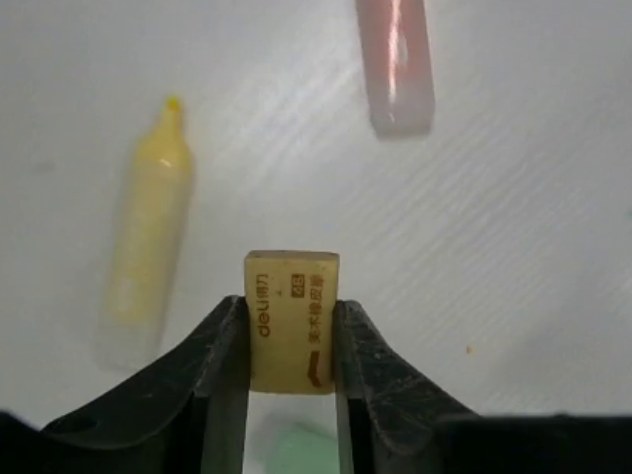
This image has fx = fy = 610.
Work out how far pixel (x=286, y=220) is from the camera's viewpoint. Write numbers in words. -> two hundred thirty-four millimetres
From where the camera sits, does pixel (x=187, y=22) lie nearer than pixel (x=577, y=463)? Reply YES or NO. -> NO
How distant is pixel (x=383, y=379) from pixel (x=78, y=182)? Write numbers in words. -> one hundred eighty-two millimetres
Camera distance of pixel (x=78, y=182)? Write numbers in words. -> two hundred thirty-six millimetres
